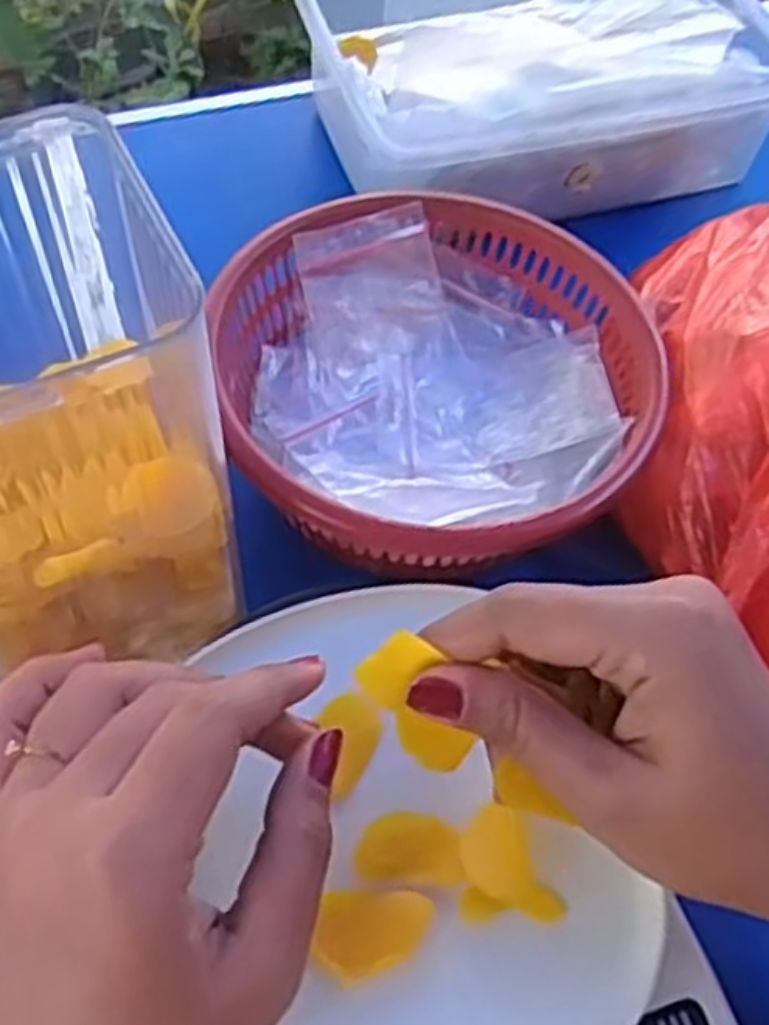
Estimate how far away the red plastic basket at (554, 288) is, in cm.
42.9
